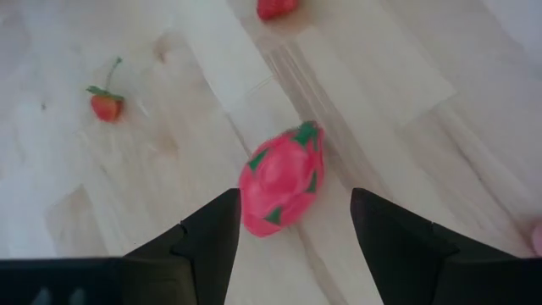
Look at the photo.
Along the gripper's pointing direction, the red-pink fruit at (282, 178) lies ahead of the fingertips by 4 centimetres.
